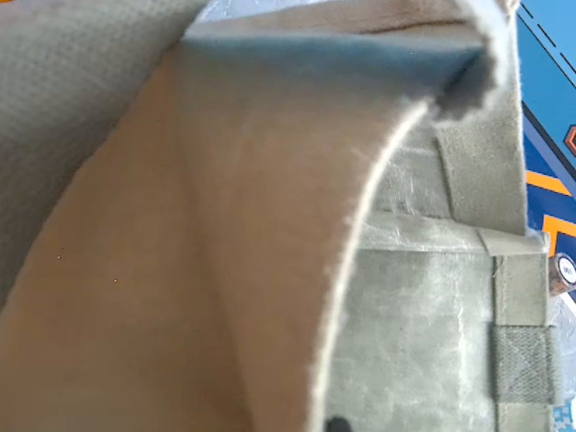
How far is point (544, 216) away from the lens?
74.2 cm

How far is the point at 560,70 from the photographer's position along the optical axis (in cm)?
64.0

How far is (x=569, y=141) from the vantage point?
67.2 centimetres

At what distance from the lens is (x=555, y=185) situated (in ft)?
2.334
